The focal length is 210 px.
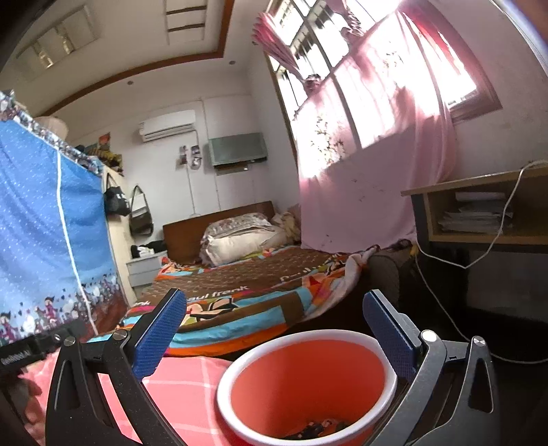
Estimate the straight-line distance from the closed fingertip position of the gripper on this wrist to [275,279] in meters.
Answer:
1.024

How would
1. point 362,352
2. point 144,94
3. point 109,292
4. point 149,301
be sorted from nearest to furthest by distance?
1. point 362,352
2. point 149,301
3. point 109,292
4. point 144,94

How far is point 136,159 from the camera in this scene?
7.668 ft

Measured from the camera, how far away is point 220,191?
2.659 meters

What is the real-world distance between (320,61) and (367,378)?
1.908 metres

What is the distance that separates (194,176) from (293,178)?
132.2 cm

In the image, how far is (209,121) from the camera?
2.612 metres

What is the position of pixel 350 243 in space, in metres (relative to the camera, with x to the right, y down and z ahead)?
(0.532, 0.095, 1.358)

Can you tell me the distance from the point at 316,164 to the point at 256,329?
1360 millimetres

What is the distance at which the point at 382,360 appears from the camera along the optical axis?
25.0 centimetres

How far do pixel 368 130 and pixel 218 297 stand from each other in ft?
3.985

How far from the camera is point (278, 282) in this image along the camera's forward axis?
1.068 meters

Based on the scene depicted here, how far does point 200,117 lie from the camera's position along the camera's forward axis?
2.579 metres

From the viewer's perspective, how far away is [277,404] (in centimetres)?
33.0

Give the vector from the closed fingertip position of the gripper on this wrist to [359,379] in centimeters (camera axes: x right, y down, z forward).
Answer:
(15.9, 23.7, 15.9)

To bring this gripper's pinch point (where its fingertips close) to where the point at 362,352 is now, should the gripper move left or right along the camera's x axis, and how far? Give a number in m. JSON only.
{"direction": "right", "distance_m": 0.162}

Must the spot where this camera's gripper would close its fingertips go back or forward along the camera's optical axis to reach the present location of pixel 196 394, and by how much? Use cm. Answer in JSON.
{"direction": "forward", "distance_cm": 10.9}

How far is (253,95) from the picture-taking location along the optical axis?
2652mm

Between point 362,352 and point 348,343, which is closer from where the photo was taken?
point 362,352

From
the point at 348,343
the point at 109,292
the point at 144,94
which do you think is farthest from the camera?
the point at 144,94

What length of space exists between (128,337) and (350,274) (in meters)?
0.770

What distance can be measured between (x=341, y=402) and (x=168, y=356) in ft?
1.693

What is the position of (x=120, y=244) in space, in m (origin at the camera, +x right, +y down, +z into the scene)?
(-1.633, 0.170, 1.851)

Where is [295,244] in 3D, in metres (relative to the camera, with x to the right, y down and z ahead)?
(0.236, 0.157, 2.106)

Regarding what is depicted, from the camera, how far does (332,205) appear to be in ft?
4.906

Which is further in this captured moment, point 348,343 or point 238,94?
point 238,94

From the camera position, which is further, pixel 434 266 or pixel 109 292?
pixel 109 292
